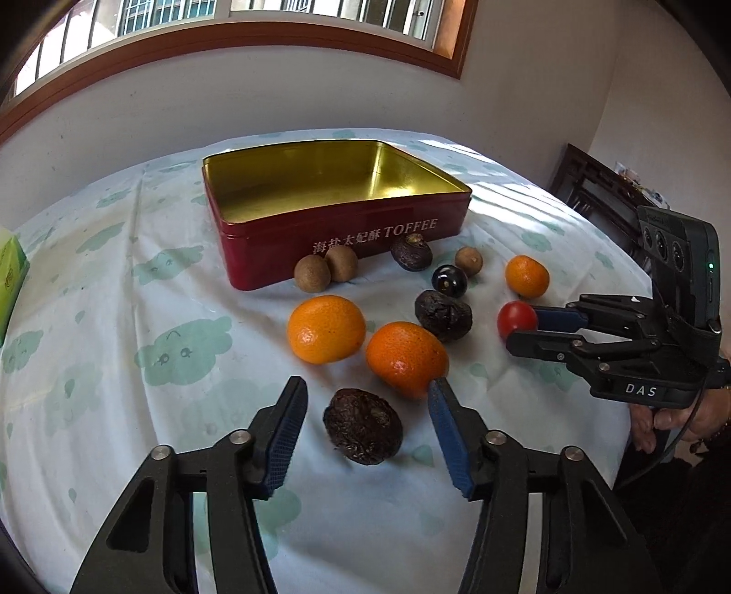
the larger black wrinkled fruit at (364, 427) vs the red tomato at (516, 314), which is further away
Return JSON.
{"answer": "red tomato"}
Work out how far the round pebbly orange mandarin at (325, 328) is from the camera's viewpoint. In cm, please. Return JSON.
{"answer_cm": 13}
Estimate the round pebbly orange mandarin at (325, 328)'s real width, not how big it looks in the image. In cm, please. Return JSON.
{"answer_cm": 4}
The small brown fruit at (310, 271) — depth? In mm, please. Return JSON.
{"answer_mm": 173}
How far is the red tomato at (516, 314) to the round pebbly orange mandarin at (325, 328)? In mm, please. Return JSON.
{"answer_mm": 129}
